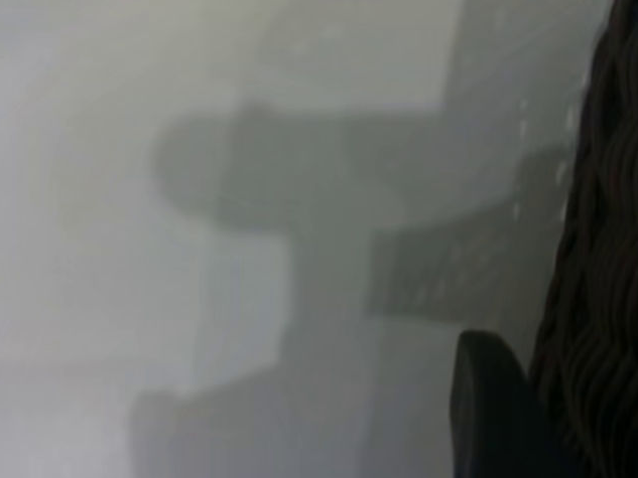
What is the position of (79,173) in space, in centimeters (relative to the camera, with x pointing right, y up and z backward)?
(-6.6, 1.8, -17.3)

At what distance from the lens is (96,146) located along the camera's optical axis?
17.3 cm

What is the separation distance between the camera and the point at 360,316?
174 millimetres

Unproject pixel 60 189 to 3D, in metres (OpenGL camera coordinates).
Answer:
(-0.071, 0.014, -0.173)

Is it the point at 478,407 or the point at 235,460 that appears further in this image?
the point at 235,460

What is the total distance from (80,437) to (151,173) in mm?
77

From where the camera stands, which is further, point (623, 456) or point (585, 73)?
point (585, 73)

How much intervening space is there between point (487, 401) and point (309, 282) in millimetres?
80

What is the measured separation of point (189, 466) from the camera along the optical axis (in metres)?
0.17

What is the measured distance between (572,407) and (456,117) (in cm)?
8.4

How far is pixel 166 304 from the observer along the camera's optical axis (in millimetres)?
174

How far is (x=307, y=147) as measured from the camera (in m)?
0.17

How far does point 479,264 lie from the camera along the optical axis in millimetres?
175

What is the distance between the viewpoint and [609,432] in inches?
4.51

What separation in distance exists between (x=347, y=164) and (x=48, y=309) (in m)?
0.09

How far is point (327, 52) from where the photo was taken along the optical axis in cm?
17.1

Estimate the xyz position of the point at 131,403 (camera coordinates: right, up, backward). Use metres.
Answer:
(-0.053, -0.046, -0.174)

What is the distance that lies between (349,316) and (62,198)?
3.39 inches

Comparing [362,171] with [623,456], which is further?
[362,171]

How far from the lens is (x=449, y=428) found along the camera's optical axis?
0.17 meters
